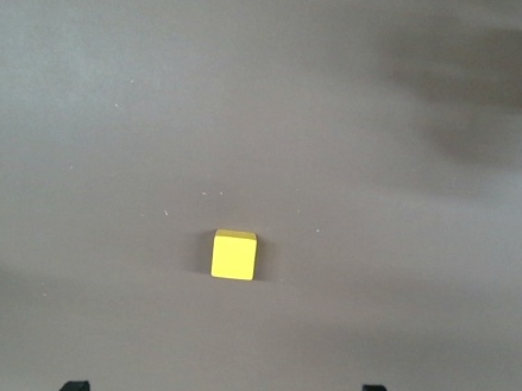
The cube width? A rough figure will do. 5 cm
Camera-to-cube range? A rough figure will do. 55 cm
